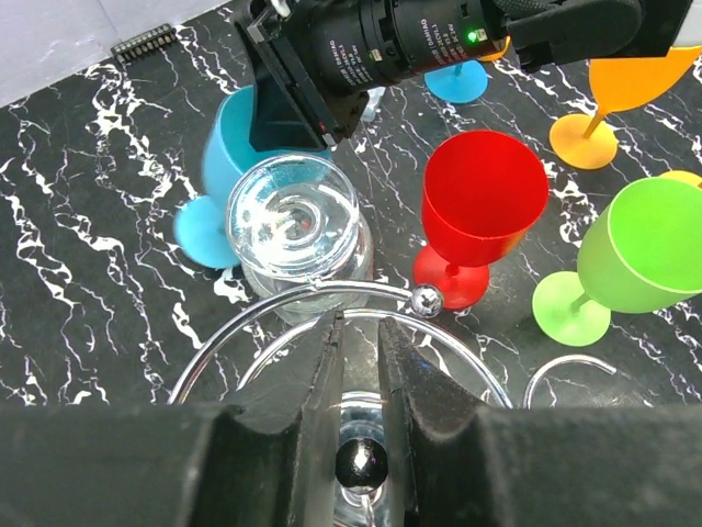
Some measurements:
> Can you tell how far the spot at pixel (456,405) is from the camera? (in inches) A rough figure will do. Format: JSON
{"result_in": 3}
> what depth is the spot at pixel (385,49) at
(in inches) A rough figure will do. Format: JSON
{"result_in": 10}
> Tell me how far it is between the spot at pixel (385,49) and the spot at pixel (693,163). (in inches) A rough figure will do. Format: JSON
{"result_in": 17}
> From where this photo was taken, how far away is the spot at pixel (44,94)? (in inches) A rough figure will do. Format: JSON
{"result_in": 22}
